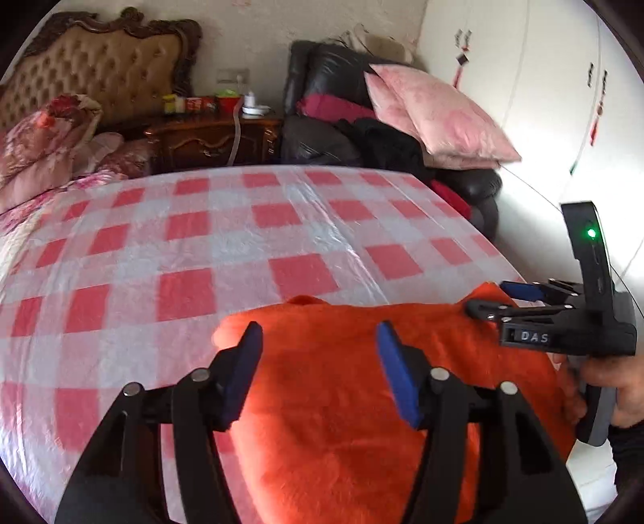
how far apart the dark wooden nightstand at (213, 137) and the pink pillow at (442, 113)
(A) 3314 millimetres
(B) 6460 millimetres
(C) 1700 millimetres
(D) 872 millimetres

D

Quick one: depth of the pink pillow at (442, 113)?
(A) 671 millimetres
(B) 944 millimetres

A

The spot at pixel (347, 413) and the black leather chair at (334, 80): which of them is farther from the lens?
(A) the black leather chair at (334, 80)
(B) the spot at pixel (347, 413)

A

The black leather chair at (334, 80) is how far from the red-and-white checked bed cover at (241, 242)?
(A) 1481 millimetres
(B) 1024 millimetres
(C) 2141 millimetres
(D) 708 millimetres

B

